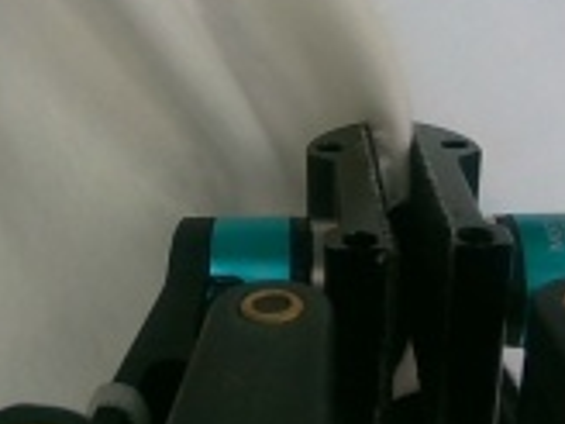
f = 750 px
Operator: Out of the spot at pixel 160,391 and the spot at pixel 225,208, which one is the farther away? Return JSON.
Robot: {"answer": "spot at pixel 225,208"}
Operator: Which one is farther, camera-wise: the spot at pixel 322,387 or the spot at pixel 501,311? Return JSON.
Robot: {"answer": "spot at pixel 501,311"}
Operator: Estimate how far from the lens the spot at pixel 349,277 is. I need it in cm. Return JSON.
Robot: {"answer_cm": 8.4}
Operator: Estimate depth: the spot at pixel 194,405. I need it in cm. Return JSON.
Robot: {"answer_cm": 6.2}
